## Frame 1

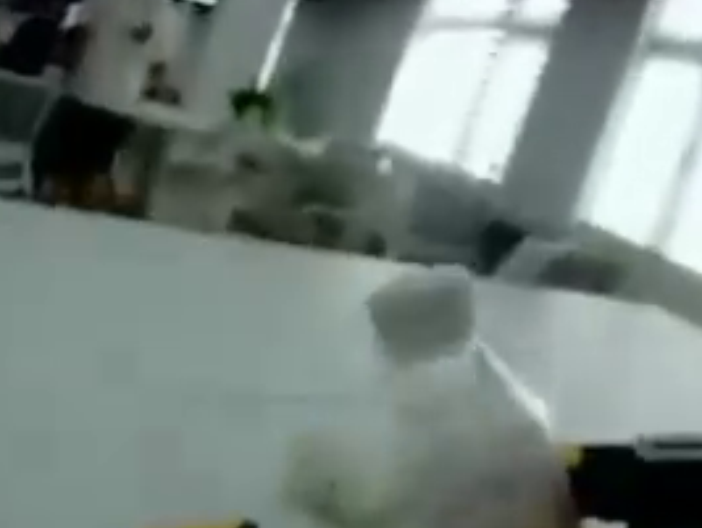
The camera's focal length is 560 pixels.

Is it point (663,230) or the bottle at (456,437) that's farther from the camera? point (663,230)
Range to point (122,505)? 0.36 m
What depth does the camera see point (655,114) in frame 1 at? 2.52 m
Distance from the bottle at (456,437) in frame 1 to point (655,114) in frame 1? 2.94 m
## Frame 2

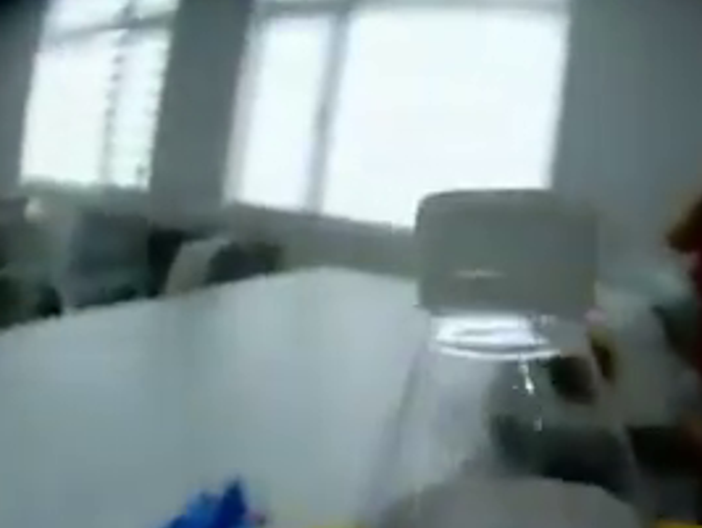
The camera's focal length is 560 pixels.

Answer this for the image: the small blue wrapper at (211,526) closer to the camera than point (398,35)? yes
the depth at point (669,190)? 2.07 m
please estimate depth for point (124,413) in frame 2 0.76 m
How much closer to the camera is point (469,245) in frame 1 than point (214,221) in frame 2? 0.41 m
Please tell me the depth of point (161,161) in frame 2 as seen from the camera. 3.24 m
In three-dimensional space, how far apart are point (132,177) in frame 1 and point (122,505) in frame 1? 2.76 m
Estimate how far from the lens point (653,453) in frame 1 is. 0.19 m
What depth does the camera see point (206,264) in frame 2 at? 1.68 m
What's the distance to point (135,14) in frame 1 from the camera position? 2.26 m
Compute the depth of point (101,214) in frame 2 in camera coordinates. 2.35 m
